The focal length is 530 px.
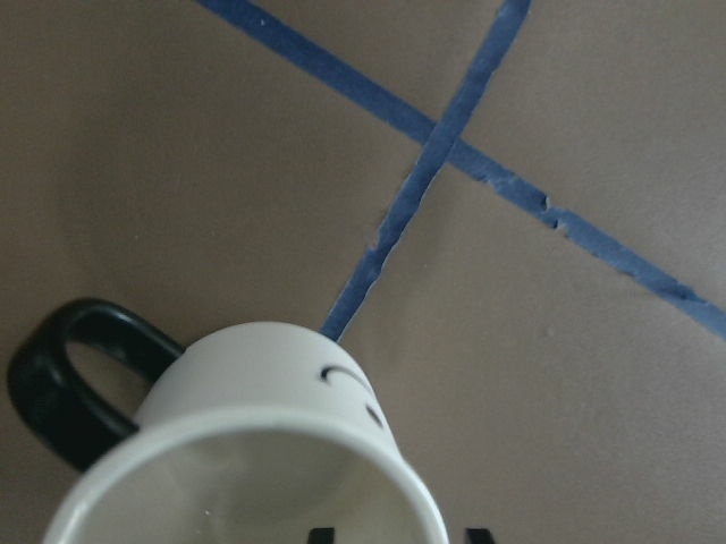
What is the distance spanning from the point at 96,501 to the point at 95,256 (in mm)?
83

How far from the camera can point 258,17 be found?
0.179 metres

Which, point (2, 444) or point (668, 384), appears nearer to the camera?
point (2, 444)

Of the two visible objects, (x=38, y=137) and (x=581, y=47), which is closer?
(x=38, y=137)

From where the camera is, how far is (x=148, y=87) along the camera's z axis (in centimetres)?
17.8

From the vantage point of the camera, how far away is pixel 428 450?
0.220 m

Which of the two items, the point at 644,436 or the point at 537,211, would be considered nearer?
the point at 537,211

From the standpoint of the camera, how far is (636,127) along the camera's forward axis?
0.676ft

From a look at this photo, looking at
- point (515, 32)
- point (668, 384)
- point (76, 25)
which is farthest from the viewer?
point (668, 384)

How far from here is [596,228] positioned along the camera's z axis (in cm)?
21.1

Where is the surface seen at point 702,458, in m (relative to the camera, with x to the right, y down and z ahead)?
(0.157, 0.085, 0.241)

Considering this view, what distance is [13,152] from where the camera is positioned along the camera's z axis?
175mm

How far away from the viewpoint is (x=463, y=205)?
20.2 centimetres

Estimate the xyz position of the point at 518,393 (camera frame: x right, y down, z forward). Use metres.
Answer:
(0.065, 0.050, 0.221)

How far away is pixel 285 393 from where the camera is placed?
15.4cm

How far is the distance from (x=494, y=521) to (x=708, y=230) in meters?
0.155

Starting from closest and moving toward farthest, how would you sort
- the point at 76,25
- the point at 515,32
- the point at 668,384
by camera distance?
the point at 76,25 → the point at 515,32 → the point at 668,384

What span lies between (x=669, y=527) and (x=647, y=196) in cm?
15.8

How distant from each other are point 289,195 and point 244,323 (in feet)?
0.167

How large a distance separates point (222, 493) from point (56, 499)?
0.212ft

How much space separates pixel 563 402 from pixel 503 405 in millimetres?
27

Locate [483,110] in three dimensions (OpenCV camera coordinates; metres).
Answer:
(0.045, -0.061, 0.196)

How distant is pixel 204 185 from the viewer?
18.7 centimetres
